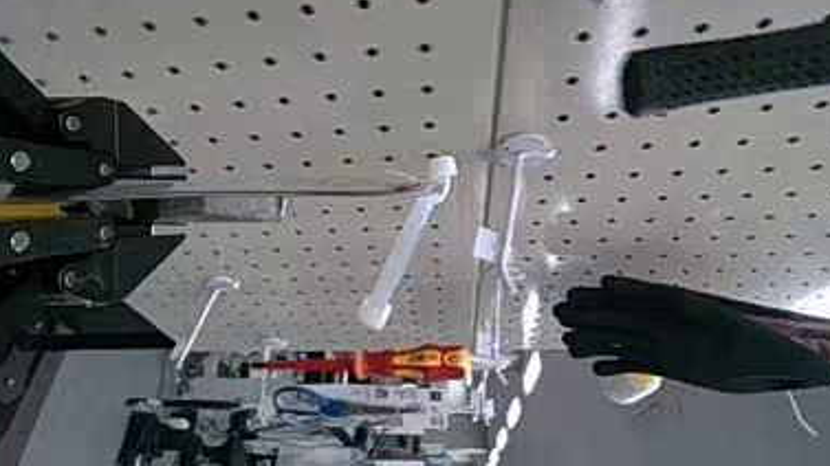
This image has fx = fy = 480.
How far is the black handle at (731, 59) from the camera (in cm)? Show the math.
Physical span ≈ 2.0 cm
Edge pixels: (728, 39), (738, 95)
Span in the image = √((738 − 728)² + (95 − 39)²) = 57 px
Distance from the camera = focal length × physical span / span in the image = 480 × 2.0 / 57 = 16.8 cm
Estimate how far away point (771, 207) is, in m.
0.36
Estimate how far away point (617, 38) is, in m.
0.25
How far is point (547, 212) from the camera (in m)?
0.37
